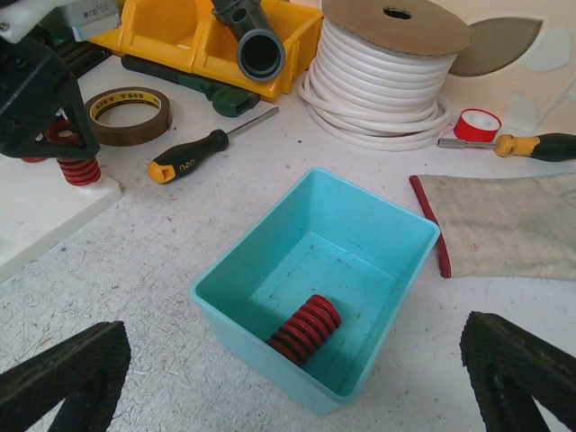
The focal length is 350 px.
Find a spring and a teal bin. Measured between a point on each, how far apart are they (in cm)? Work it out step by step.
Spring: at (317, 319), depth ≈ 23.6 cm
Teal bin: at (335, 242), depth ≈ 31.5 cm
Offset across the image ≈ 5.2 cm
Depth offset = 31.5 - 23.6 = 7.9 cm
Straight-line distance = √(offset across the image² + depth offset²) = √(5.2² + 7.9²) = 9.5 cm
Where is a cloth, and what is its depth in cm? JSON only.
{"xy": [507, 227], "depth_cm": 32.5}
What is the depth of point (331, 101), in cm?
42.1
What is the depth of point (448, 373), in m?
0.25
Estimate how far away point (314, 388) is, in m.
0.18
